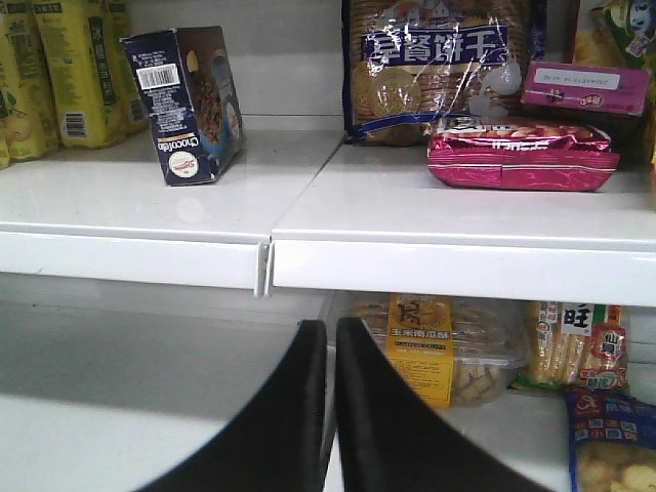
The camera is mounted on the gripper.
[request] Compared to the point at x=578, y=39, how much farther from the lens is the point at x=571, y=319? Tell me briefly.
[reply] Roughly 9.7 centimeters.
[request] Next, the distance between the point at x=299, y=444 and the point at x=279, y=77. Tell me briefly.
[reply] I'd say 59.8 centimeters.
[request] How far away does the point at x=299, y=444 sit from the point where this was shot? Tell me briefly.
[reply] Maybe 6.8 centimeters.
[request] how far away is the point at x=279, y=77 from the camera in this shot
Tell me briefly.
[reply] About 62.3 centimeters from the camera.
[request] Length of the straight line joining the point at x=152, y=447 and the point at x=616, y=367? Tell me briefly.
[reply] The distance is about 52.6 centimeters.
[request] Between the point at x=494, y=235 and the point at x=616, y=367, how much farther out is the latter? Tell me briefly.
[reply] By about 29.0 centimeters.
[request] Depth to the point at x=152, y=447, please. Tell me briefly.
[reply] Close to 55.9 centimeters.
